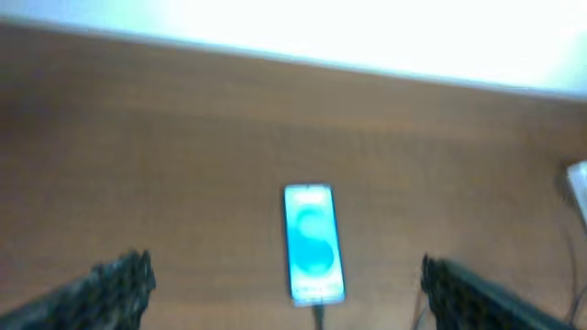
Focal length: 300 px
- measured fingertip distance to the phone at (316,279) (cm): 33.4
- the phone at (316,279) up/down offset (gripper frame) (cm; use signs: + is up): -24.5
